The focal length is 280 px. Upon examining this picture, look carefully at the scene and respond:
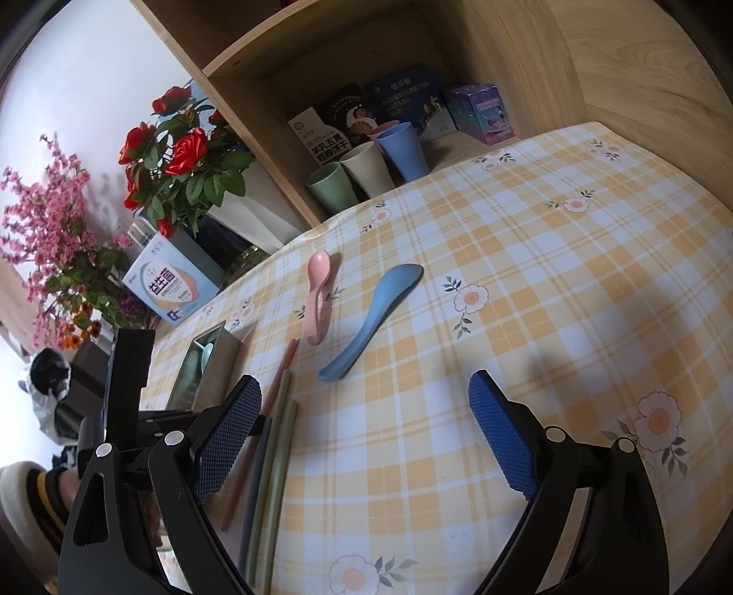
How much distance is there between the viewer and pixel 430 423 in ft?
0.573

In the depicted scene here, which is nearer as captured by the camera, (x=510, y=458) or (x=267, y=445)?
(x=510, y=458)

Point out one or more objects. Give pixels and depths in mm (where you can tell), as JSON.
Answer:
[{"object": "dark blue chopstick", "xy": [256, 462], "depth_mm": 221}, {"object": "wooden shelf", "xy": [527, 60]}]

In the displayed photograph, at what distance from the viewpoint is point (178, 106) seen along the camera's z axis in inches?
13.09

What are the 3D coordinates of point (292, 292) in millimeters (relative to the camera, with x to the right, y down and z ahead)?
(-98, -16, 393)

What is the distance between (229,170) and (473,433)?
1.374ft

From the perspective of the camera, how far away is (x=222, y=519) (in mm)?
191

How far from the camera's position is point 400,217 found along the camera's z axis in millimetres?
378

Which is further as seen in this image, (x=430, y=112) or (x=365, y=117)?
(x=430, y=112)

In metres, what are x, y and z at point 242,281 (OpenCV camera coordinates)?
(-0.242, -0.045, 0.537)

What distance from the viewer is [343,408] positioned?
0.221 m

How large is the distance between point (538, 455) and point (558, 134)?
47.3 centimetres

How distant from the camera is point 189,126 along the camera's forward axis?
0.376 metres

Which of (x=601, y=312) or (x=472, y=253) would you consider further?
(x=472, y=253)

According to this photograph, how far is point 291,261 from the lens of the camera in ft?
1.480

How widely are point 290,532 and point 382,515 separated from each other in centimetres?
8.1

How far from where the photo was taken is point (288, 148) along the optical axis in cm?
45.7

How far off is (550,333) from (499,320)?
43 mm
